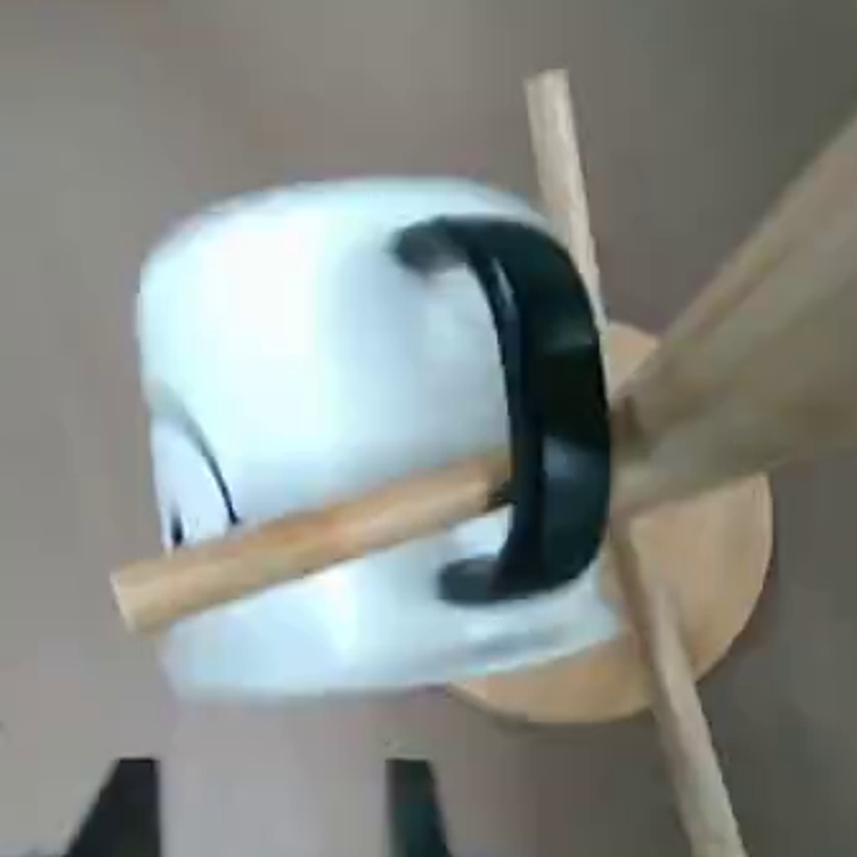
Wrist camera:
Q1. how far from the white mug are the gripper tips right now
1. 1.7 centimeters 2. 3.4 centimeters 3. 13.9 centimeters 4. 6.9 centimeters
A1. 4

